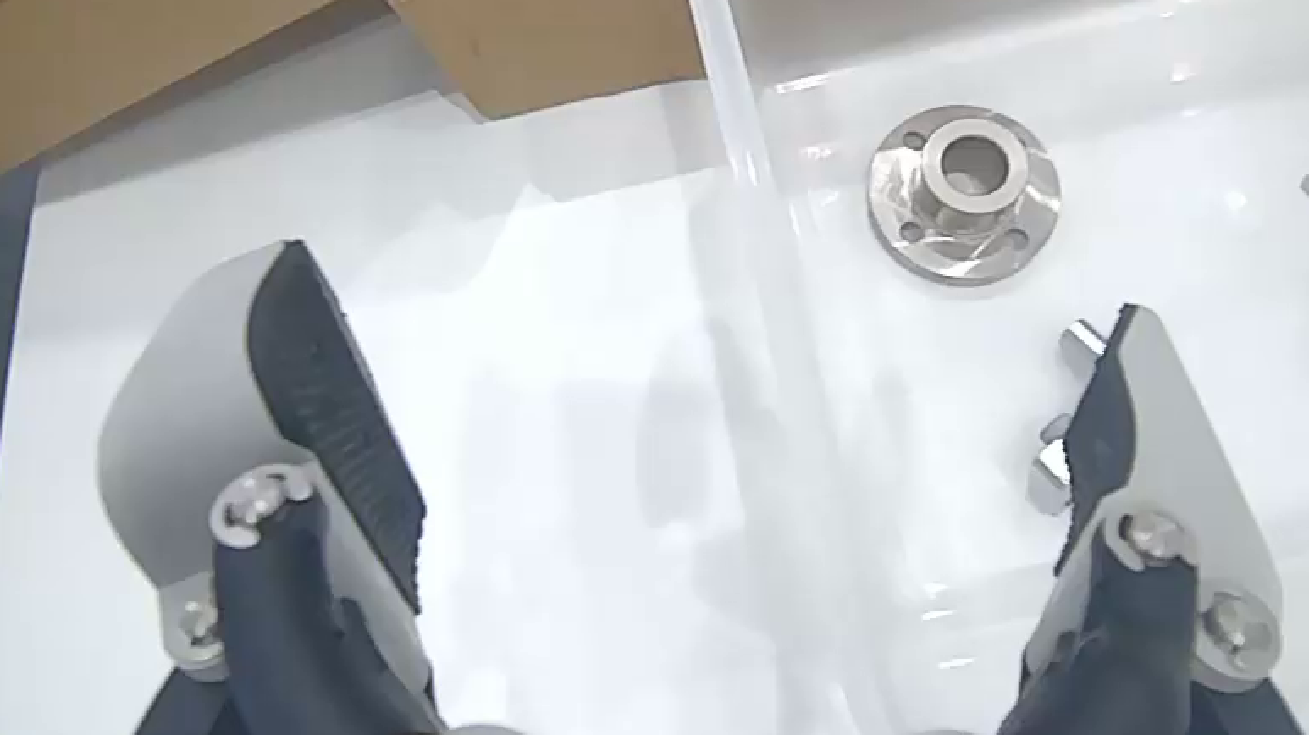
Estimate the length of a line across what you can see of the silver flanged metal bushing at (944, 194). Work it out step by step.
Actual span ≈ 5.5 cm
Edge pixels: (867, 194), (1060, 194)
Span in the image = 1060 − 867 = 193 px
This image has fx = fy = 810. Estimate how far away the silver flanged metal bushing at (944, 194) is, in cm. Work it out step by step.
Distance from the camera = focal length × actual span ÷ span in the image = 810 × 5.5 ÷ 193 = 23.1 cm
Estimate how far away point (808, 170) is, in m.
0.26
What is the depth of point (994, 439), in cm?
22.4
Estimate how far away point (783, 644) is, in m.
0.22
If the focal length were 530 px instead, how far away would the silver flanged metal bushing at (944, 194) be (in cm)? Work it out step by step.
Distance from the camera = focal length × actual span ÷ span in the image = 530 × 5.5 ÷ 193 = 15.1 cm
